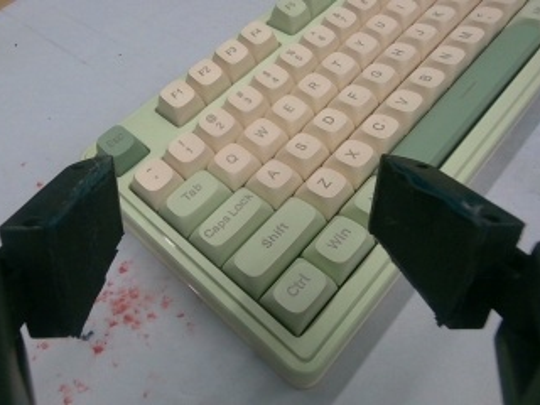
- Tell me the width of the pale green key at column 275, row 243 in the real world.
- 0.7 in.
- Need to know how long the pale green key at column 275, row 243 is before moving on.
- 1.6 in.
